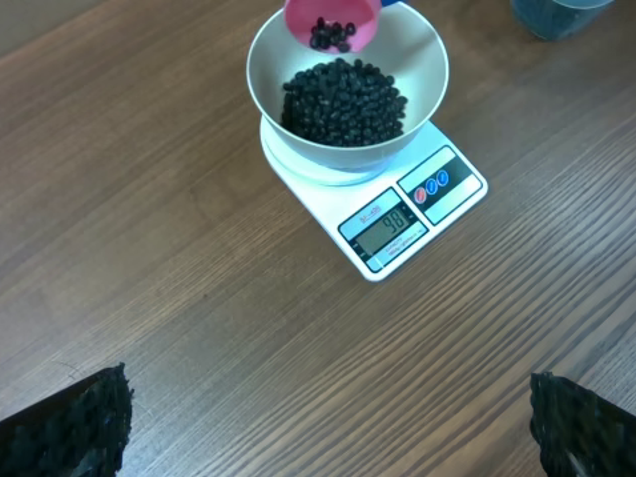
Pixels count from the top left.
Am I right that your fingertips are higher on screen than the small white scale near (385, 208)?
no
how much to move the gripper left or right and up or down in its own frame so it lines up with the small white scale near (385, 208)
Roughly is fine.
right 4 centimeters and down 8 centimeters
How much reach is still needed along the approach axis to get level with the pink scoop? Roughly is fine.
approx. 30 centimeters
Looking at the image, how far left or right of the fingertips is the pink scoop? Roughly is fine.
left 3 centimeters
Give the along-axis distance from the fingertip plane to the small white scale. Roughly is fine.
approx. 30 centimeters
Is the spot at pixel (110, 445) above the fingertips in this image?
no
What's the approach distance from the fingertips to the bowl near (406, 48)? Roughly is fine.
approx. 37 centimeters
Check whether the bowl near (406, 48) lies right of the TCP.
yes
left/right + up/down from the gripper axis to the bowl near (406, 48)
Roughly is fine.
right 6 centimeters and up 6 centimeters
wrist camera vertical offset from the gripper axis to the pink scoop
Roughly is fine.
up 8 centimeters
